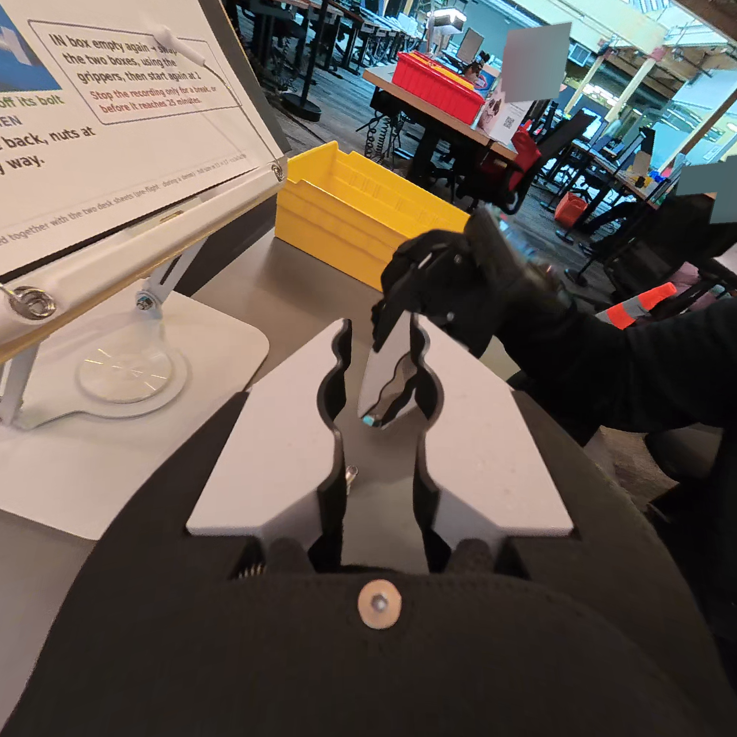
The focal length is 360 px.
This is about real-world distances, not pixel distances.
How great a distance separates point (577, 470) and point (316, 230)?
1.609 feet

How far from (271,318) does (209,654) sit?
392mm

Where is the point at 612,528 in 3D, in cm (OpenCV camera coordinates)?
(4.3, 2.8, 6.1)

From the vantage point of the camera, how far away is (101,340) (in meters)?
0.31

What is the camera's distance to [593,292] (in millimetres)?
3139

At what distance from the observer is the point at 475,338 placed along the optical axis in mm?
283

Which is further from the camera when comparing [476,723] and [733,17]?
[733,17]

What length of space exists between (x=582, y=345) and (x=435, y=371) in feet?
1.20

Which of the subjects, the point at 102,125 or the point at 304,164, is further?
the point at 304,164

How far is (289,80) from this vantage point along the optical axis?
3.75m

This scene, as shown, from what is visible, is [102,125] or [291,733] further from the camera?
[102,125]

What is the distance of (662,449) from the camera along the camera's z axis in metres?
0.42

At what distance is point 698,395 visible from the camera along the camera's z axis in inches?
14.57

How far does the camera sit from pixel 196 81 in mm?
225

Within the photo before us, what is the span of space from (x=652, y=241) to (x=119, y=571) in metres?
3.09

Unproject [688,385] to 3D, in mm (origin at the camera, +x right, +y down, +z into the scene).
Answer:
(348, 17, 372)

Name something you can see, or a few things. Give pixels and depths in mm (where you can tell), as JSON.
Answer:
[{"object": "bolt", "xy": [351, 475]}, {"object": "yellow bin", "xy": [348, 208], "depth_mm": 455}, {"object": "instruction sheet", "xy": [96, 71], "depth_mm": 171}]

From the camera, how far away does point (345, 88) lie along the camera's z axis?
15.387 ft
